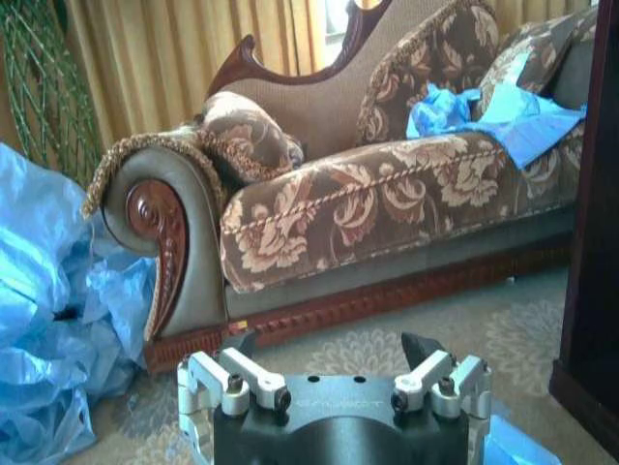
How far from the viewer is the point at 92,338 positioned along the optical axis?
3.376ft

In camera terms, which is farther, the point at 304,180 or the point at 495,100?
the point at 495,100

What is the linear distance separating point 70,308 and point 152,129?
1091 mm

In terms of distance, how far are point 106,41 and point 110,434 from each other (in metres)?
1.713

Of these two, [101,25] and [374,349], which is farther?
[101,25]

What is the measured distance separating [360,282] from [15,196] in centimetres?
124.7

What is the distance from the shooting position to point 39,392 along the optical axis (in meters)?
0.892

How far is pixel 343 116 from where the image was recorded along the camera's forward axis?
1.735 meters

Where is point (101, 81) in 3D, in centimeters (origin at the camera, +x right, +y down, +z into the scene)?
(-127.9, -69.2, 187.5)

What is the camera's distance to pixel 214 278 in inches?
37.87

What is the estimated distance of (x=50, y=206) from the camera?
46.52 inches

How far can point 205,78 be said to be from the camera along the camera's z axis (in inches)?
78.02

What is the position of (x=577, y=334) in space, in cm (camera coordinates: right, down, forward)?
(63.3, 17.8, 75.1)

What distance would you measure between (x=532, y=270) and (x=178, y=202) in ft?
4.029

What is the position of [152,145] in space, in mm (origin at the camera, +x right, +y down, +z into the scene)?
(-447, -187, 866)

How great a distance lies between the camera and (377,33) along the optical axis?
5.906ft

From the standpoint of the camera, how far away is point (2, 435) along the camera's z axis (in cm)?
86.6

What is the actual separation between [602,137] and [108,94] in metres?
2.302

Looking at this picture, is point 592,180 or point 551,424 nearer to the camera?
point 592,180

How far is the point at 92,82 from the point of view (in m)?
1.825

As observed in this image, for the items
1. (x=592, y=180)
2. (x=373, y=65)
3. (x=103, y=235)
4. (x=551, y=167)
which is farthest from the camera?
(x=373, y=65)

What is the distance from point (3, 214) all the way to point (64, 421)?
24.04 inches

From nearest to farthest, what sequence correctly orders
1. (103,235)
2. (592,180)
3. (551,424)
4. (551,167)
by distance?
(592,180), (551,424), (551,167), (103,235)
